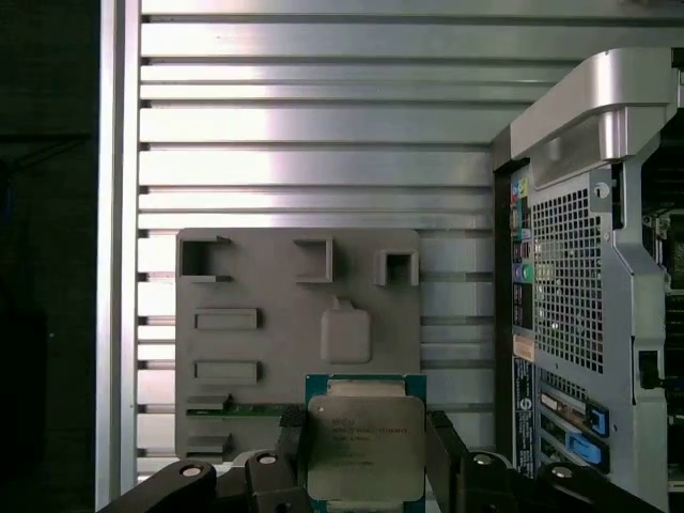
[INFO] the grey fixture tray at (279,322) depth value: 15 inches
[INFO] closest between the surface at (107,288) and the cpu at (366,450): the cpu at (366,450)
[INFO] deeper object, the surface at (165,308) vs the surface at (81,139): the surface at (81,139)
